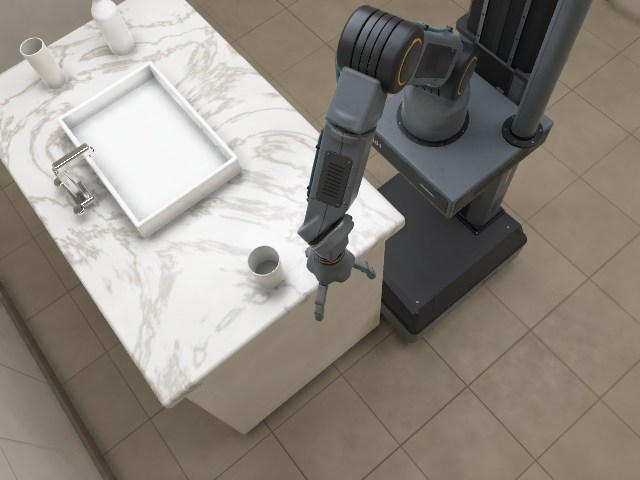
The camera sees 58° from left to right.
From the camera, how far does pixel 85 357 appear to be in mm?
2083

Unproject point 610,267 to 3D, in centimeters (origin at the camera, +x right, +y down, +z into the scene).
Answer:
(104.5, 9.9, 208.6)

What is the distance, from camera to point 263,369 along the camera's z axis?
1.534m

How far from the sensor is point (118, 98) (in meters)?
1.504

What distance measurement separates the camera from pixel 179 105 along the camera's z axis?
148.4 centimetres

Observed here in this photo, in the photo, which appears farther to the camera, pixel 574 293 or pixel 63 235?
pixel 574 293

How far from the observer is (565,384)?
192.4cm

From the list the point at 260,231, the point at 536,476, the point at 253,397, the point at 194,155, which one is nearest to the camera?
the point at 260,231

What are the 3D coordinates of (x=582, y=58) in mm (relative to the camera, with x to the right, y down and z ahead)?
(1130, -781, 2496)

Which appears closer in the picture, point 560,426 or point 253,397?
point 253,397

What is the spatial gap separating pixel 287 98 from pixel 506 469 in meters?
1.672

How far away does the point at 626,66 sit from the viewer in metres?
2.461

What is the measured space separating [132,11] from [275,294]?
0.974 metres

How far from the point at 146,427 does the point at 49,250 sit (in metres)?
0.825

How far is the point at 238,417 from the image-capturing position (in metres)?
1.716

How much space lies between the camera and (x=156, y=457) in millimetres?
1918

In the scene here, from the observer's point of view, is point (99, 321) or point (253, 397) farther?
point (99, 321)

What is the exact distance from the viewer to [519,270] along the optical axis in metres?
2.106

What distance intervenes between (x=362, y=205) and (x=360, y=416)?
2.925 ft

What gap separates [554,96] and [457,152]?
54.29 inches

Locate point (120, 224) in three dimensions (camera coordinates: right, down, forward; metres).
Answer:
(-0.468, -0.036, 1.361)

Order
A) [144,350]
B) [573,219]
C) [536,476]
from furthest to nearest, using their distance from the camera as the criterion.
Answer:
[573,219]
[536,476]
[144,350]

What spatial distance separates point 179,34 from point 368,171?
97.6 cm
